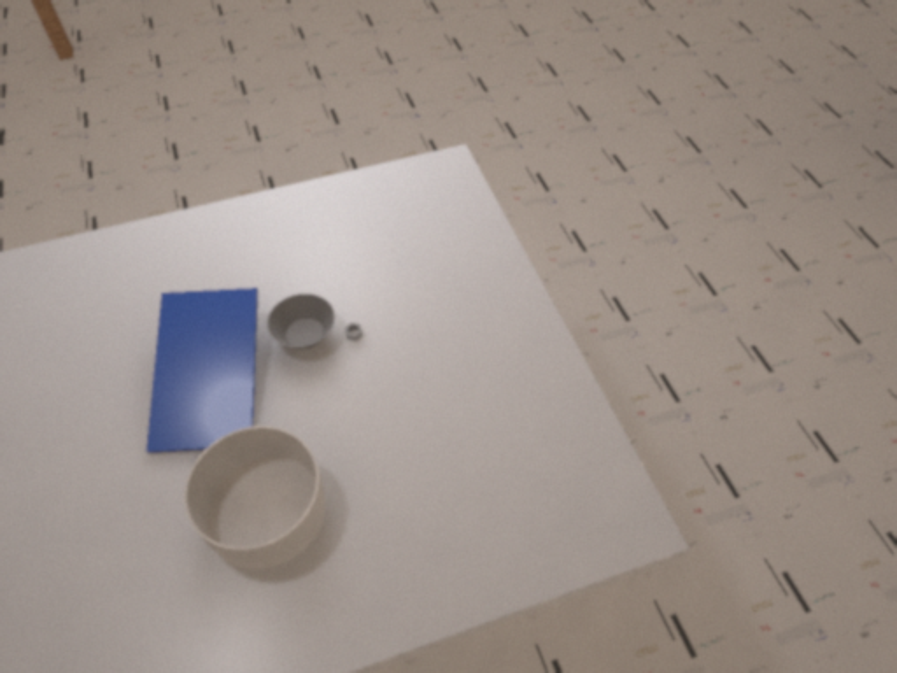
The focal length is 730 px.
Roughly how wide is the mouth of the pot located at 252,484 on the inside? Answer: roughly 163 mm
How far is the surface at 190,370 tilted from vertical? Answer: roughly 76 degrees
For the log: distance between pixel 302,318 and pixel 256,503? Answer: roughly 319 mm
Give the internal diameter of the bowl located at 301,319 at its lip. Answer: roughly 103 mm
